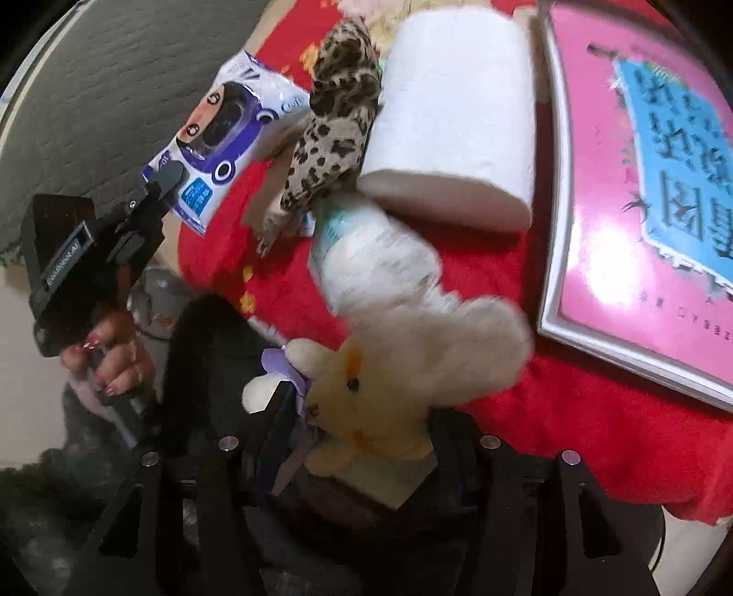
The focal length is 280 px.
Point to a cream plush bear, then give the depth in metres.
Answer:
(403,376), 0.097 metres

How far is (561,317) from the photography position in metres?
0.116

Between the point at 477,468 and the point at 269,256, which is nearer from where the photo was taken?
the point at 477,468

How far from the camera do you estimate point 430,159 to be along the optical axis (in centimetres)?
9.3

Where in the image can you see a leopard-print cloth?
(335, 119)

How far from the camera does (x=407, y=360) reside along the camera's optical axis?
0.096 metres

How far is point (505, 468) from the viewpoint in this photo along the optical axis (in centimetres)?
6.2

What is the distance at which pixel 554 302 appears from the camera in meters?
0.116

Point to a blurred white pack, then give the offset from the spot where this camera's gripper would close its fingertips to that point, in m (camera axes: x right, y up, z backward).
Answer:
[371,257], offset (0.003, 0.062, 0.003)

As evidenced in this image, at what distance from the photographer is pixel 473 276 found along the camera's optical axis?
150 millimetres

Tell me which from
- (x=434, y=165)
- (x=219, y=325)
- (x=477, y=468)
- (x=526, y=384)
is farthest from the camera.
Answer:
(x=219, y=325)

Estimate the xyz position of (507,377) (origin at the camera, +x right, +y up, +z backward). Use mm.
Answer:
(52, -23, -90)

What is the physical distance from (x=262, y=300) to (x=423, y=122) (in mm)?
212

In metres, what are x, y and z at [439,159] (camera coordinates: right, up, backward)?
(0.029, 0.058, -0.091)

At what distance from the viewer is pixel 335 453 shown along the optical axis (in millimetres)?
115

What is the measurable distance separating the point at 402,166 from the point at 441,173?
16mm

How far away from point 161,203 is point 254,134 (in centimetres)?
7.2

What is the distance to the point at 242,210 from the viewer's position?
0.277 metres

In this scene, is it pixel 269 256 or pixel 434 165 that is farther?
pixel 269 256

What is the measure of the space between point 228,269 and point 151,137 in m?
0.486

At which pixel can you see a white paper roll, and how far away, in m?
(458, 106), 0.085 m
